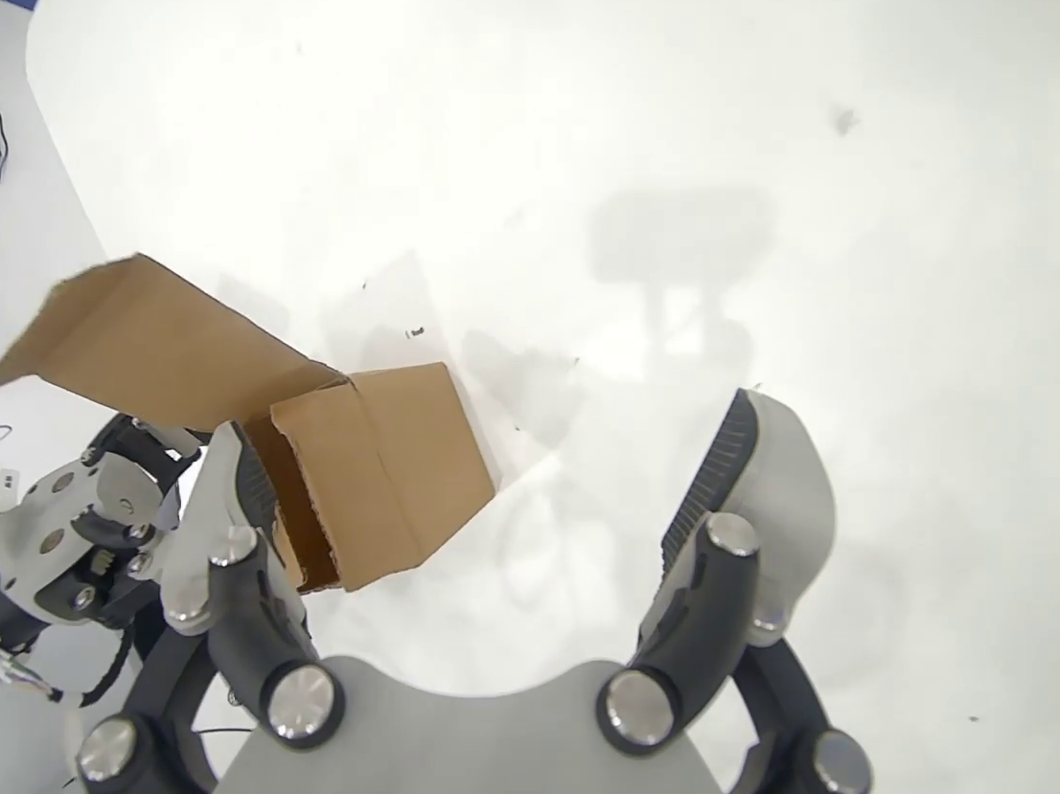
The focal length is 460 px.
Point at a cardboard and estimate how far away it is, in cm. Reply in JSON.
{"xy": [375, 466], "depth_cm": 17.4}
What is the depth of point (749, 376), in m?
0.19
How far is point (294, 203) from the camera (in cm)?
26.9
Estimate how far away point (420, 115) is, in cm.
22.9
